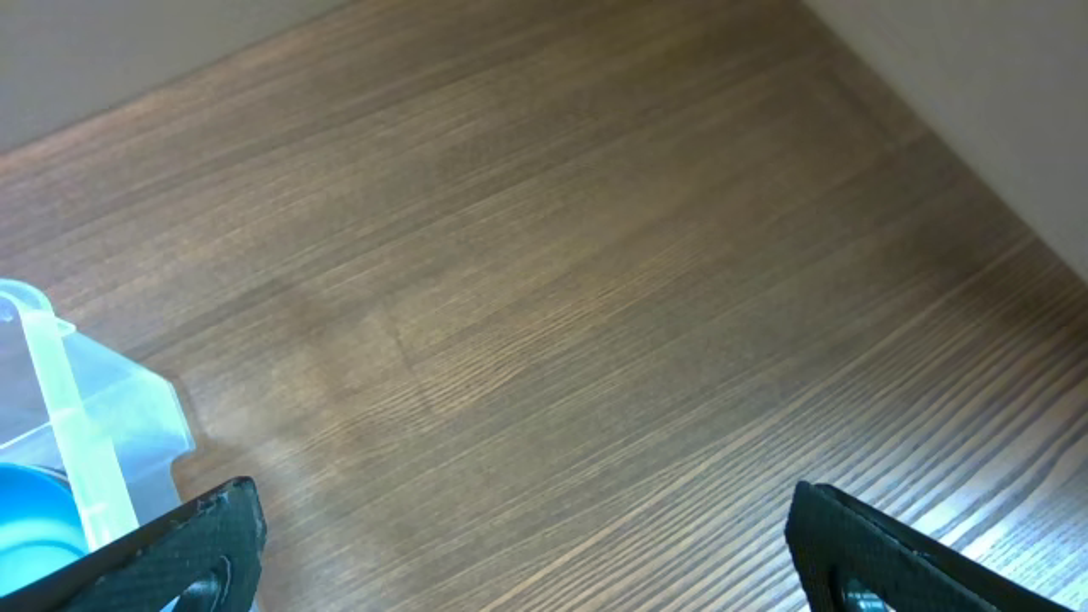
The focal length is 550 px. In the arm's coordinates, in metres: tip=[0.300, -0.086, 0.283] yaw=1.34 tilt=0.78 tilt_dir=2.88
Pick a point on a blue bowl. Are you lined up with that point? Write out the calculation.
Blue bowl: at (43, 541)
Spot straight below the gripper: (523, 505)
Offset right in the image ≈ -0.282 m
Offset up in the image ≈ -0.024 m
Image right, in the arm's axes = (cos(yaw), sin(yaw)) = (cos(1.34), sin(1.34)) = (0.229, 0.973)
Image up, in the arm's axes = (-sin(yaw), cos(yaw)) = (-0.973, 0.229)
Move = offset right × image right + offset up × image up = -0.282 × (0.229, 0.973) + (-0.024) × (-0.973, 0.229) = (-0.041, -0.280) m
Target = tip + move = (0.300, -0.086) + (-0.041, -0.280) = (0.259, -0.366) m
Length of the move = √((-0.041)² + (-0.280)²) = 0.283 m
Lined up (within 0.02 m)? 0.283 ≥ 0.02, so no
